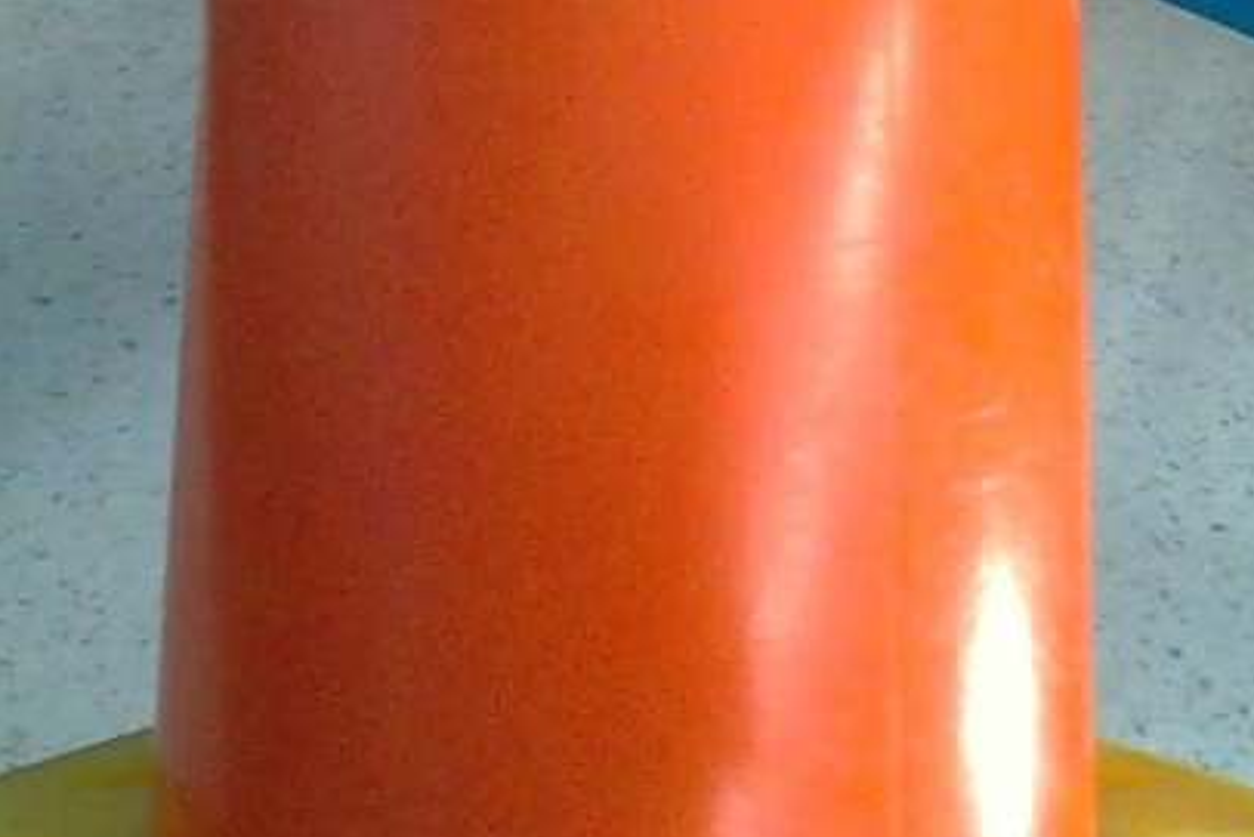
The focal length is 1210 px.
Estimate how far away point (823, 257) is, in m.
0.05
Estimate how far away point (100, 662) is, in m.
0.29
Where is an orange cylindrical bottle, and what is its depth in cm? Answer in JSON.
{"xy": [625, 681], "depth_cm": 5.0}
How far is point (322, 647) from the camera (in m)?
0.05
